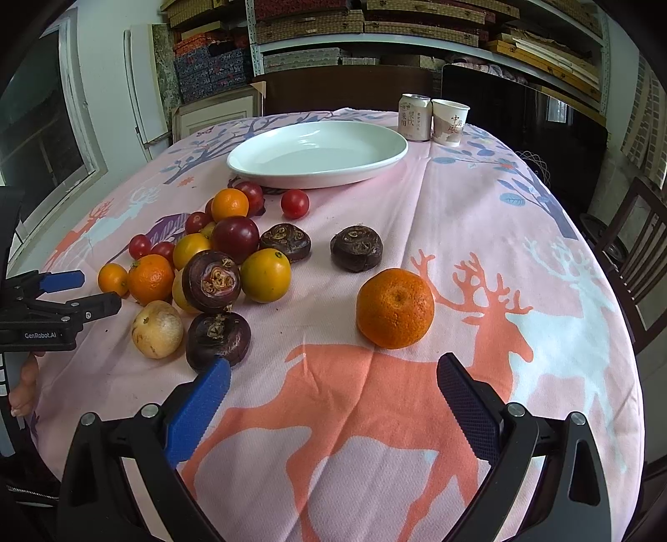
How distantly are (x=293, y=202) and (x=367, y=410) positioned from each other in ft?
0.63

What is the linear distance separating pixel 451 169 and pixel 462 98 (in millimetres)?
876

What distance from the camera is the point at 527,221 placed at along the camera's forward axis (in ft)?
0.75

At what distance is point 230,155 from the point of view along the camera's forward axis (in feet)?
1.02

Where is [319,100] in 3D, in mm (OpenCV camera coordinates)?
(-79, -894, 1016)

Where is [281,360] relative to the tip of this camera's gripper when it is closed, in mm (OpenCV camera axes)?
(-34, 9, 19)

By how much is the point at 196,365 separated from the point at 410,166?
1.129 ft

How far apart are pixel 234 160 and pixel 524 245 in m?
0.37

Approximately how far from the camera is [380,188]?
0.938ft

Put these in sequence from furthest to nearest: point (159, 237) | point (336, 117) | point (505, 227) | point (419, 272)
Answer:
1. point (336, 117)
2. point (159, 237)
3. point (505, 227)
4. point (419, 272)

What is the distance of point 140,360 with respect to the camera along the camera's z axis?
0.15 m

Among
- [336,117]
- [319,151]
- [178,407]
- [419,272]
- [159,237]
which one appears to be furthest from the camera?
[336,117]

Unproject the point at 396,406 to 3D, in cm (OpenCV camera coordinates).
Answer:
(3.3, 6.7, 12.6)

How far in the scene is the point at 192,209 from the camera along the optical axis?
0.29 meters

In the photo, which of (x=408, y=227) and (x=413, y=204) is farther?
(x=413, y=204)

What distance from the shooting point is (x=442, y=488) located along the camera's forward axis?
0.297 ft

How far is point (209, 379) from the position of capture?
87 mm

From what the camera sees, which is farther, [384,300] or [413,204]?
[413,204]

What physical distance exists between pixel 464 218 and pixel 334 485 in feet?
0.83

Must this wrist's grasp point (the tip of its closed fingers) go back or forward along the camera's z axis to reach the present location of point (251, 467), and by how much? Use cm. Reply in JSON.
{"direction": "back", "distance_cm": 2.6}

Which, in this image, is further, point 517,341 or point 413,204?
point 413,204

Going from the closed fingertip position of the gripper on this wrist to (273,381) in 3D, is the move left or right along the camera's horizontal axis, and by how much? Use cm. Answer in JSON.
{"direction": "left", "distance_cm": 3.7}

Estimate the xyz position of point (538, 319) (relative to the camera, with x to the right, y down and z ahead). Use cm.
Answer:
(15.8, 2.8, 15.2)

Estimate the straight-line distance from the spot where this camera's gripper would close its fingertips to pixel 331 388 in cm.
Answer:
2.3

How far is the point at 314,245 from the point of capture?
0.22 meters

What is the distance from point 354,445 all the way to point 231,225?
0.18 metres

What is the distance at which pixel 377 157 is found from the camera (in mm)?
336
